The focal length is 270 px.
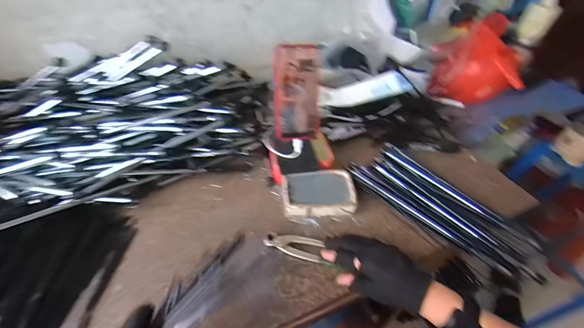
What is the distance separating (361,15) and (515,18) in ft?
1.99

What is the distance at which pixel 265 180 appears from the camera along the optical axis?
1.826 ft

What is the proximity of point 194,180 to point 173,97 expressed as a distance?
0.17 metres

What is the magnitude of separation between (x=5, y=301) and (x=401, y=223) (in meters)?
0.60

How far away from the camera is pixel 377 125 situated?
0.70 metres

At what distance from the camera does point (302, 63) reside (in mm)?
477

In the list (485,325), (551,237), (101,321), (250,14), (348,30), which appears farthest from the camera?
(551,237)

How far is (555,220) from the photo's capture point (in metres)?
1.23

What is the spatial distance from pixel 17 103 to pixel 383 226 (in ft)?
2.50

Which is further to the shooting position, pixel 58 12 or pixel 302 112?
pixel 58 12

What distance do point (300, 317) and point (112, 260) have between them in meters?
0.31

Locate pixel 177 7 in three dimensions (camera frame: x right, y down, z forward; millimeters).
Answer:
(-272, -373, 650)

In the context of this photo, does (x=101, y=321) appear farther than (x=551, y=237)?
No

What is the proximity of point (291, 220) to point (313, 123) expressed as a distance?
185 mm

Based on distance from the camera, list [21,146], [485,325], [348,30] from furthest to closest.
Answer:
[348,30] > [21,146] > [485,325]

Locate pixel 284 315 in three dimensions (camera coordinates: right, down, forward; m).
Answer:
(-0.010, 0.216, 0.390)

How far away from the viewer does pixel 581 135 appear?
0.68 m

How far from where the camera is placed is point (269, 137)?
58.7 cm

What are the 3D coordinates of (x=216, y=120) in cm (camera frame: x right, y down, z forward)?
(-14.0, -8.1, 51.1)

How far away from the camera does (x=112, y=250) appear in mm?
448

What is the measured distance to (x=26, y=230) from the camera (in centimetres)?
39.9

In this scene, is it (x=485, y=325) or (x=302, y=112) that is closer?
(x=485, y=325)

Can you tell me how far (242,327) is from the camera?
0.37m
